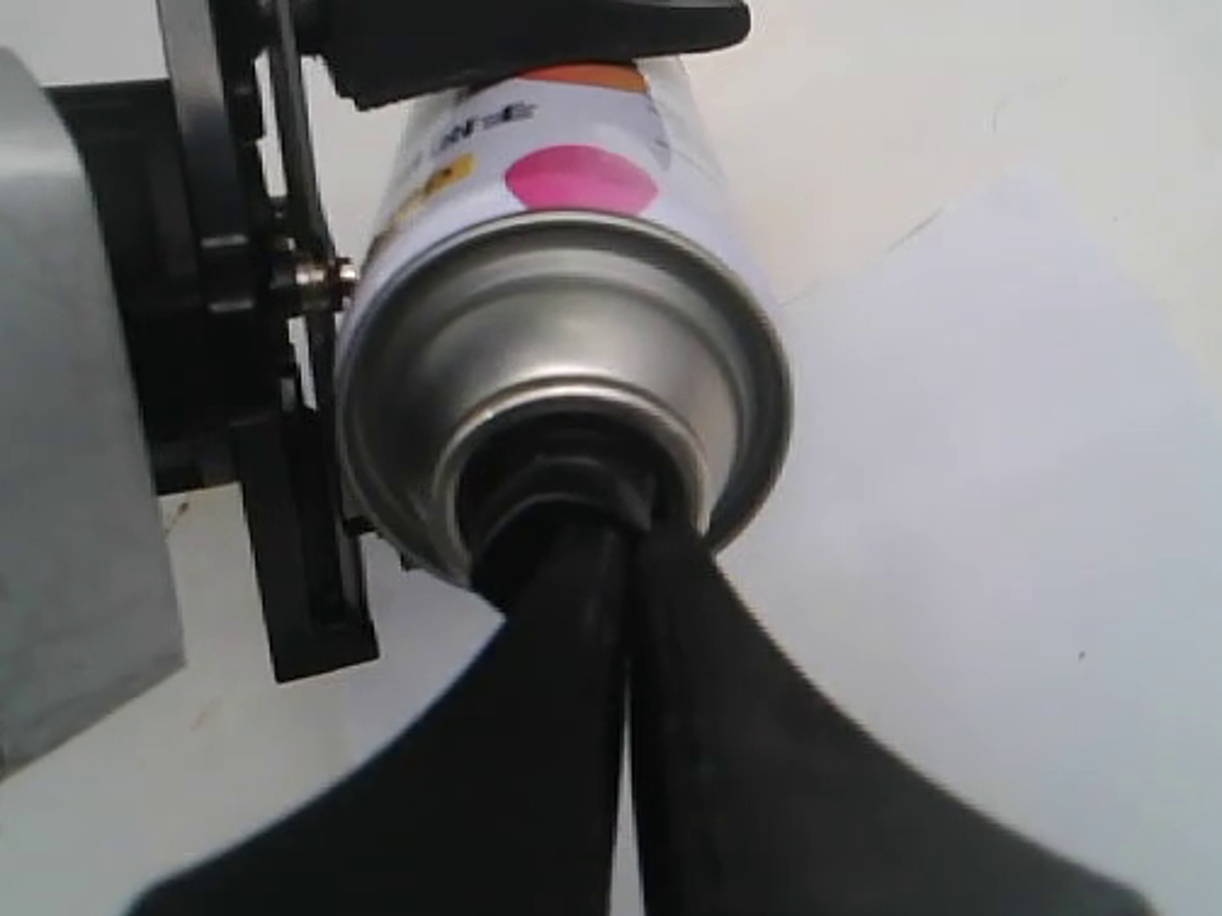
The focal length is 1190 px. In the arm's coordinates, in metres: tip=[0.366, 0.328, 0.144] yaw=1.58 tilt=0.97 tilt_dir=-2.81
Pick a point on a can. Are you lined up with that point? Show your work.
Can: at (567, 324)
Where the gripper would land if lowered vertically: (921, 873)
Error right in the image ~ -0.005 m
Error up in the image ~ 0.038 m
Image right, in the arm's axes = (cos(yaw), sin(yaw)) = (cos(1.58), sin(1.58)) = (-0.009, 1.000)
Image up, in the arm's axes = (-sin(yaw), cos(yaw)) = (-1.000, -0.009)
Move = error right * image right + error up * image up = -0.005 * (-0.009, 1.000) + 0.038 * (-1.000, -0.009) = (-0.038, -0.005) m
New position = tip + move = (0.366, 0.328) + (-0.038, -0.005) = (0.328, 0.323) m
Distance to move = sqrt((-0.038)**2 + (-0.005)**2) = 0.038 m
Lined up (within 0.02 m)? 0.038 >= 0.02, so no
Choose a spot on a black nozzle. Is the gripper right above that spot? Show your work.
Black nozzle: at (535, 455)
Where the gripper would land if lowered vertically: (921, 873)
Error right in the image ~ -0.008 m
Error up in the image ~ 0.022 m
Image right, in the arm's axes = (cos(yaw), sin(yaw)) = (cos(1.58), sin(1.58)) = (-0.009, 1.000)
Image up, in the arm's axes = (-sin(yaw), cos(yaw)) = (-1.000, -0.009)
Move = error right * image right + error up * image up = -0.008 * (-0.009, 1.000) + 0.022 * (-1.000, -0.009) = (-0.022, -0.008) m
New position = tip + move = (0.366, 0.328) + (-0.022, -0.008) = (0.344, 0.320) m
Distance to move = sqrt((-0.022)**2 + (-0.008)**2) = 0.023 m
Lined up (within 0.02 m)? 0.023 >= 0.02, so no
